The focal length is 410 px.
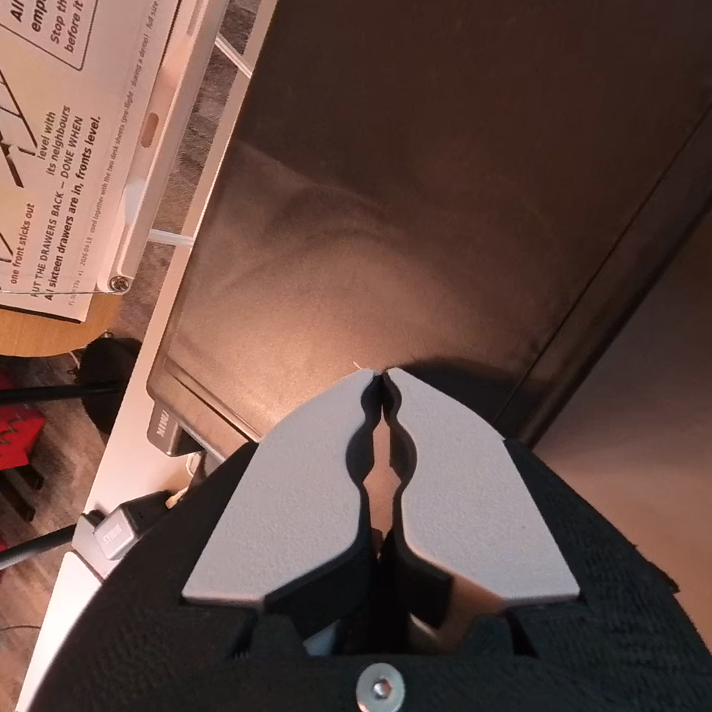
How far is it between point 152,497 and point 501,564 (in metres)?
0.53

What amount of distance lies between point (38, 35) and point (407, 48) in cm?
20.0

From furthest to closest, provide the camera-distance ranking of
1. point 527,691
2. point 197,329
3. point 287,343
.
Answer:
point 197,329 > point 287,343 > point 527,691

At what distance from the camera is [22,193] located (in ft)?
0.85

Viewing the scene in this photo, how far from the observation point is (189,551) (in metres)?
0.07

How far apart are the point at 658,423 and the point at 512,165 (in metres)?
0.25

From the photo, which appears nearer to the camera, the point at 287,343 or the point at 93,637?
the point at 93,637

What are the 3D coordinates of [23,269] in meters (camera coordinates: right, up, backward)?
(-0.200, 0.049, -0.275)

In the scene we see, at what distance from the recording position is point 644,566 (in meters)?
0.06

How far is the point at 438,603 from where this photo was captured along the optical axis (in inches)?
2.52

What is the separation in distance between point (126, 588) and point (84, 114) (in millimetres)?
277

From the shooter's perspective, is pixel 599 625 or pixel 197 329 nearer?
pixel 599 625

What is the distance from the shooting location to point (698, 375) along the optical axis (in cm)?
26.8

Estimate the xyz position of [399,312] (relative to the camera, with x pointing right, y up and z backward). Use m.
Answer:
(0.016, 0.013, -0.143)

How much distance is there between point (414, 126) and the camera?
141 millimetres

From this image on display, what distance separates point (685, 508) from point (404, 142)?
0.31m

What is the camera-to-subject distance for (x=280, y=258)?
0.546ft

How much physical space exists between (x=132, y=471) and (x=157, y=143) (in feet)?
1.39

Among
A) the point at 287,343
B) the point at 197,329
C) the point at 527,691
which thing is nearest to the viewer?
the point at 527,691

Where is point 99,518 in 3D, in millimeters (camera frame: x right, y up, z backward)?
(-354, -233, -578)

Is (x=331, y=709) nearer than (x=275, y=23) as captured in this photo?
Yes

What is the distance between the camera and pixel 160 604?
0.198 ft

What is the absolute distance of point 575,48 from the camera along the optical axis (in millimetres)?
119
